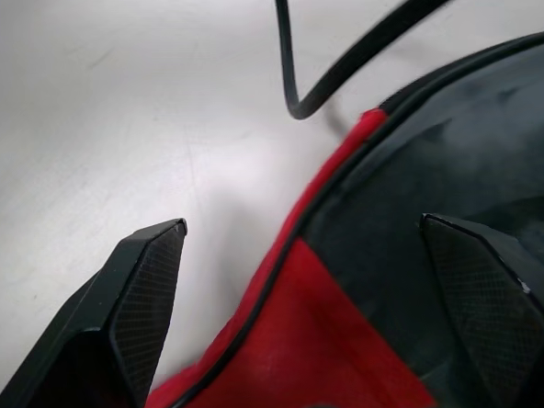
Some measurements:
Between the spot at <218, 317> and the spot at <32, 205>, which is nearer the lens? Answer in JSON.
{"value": "spot at <218, 317>"}
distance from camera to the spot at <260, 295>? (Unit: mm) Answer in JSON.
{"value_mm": 107}
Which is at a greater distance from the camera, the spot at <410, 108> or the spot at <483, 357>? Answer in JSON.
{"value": "spot at <410, 108>"}
